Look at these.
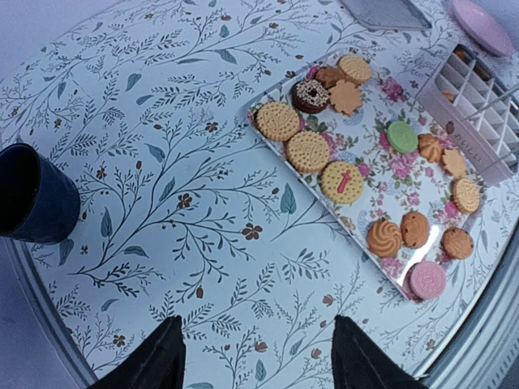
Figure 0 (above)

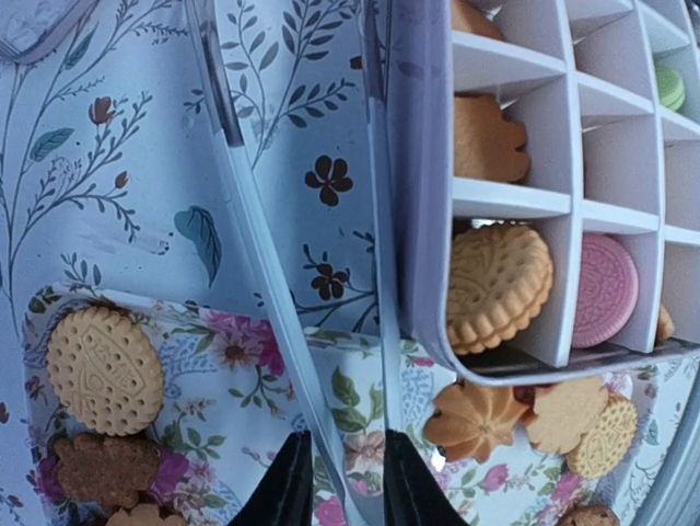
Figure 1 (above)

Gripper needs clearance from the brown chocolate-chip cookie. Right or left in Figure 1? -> right
